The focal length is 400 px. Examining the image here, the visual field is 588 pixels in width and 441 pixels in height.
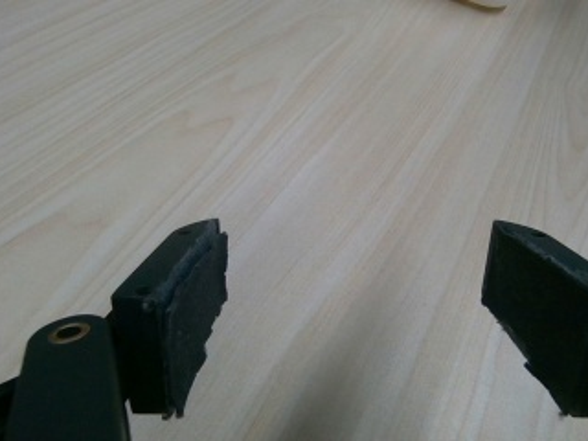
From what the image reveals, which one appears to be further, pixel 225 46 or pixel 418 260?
pixel 225 46

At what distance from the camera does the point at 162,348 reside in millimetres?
69

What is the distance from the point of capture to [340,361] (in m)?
0.141

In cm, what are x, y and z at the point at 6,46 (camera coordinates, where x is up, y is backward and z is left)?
(9.6, -23.0, 15.8)

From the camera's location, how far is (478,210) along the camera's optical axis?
0.184 meters

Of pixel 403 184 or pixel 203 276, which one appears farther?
pixel 403 184

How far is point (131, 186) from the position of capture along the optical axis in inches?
7.12

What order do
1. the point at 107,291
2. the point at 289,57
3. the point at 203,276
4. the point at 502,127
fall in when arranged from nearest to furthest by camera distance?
the point at 203,276, the point at 107,291, the point at 502,127, the point at 289,57

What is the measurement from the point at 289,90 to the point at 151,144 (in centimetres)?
8.1

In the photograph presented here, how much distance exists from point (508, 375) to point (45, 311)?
0.553 feet

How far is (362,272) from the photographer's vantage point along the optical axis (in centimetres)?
16.2

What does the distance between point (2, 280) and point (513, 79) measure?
289mm

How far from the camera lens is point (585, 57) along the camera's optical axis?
270 mm

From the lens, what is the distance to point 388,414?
13.2 centimetres

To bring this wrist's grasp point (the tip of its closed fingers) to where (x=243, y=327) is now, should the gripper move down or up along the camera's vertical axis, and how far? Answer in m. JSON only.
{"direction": "down", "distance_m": 0.032}

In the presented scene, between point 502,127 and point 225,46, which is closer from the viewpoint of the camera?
point 502,127

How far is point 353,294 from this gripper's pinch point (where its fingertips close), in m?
0.050

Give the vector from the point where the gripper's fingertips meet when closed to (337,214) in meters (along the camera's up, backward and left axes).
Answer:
(0.010, -0.066, -0.003)

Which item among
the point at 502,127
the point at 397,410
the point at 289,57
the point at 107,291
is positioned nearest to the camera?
the point at 397,410

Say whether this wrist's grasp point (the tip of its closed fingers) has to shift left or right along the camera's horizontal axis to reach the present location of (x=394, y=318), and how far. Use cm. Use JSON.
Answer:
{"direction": "right", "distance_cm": 2.2}

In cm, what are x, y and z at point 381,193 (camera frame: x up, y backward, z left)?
(1.3, -18.7, -4.1)

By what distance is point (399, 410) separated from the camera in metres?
0.133

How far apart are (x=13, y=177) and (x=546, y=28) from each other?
355 millimetres

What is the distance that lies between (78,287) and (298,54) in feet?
0.587

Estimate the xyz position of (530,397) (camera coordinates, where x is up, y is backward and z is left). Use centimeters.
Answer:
(-6.3, -13.6, -8.4)

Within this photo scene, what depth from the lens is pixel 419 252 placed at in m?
0.169

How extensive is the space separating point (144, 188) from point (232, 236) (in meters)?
0.047
